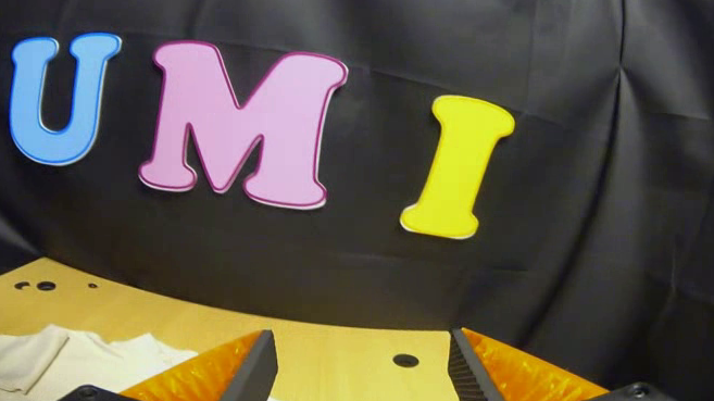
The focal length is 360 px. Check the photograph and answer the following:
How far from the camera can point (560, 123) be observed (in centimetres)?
67.8

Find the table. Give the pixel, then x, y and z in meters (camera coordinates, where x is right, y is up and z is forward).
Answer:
[354, 390], at (-0.003, -0.381, 0.530)

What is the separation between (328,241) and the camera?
0.686m

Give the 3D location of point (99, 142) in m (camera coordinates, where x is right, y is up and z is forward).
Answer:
(-0.515, 0.122, 0.547)

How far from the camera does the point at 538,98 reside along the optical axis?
2.162 ft

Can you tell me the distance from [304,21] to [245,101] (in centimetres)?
20.4

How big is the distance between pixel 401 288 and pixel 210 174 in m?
0.481

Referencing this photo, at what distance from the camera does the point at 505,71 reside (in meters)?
0.636

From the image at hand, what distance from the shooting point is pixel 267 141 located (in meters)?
0.602

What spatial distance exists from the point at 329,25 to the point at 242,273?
1.932 ft

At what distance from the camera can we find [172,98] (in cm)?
55.3

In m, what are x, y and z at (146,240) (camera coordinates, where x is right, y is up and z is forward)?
(-0.452, -0.104, 0.647)

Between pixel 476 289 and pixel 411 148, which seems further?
pixel 476 289

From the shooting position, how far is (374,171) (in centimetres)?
65.3

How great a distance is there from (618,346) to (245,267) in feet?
3.129

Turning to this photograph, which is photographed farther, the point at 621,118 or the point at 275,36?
the point at 621,118

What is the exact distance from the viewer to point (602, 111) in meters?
0.683
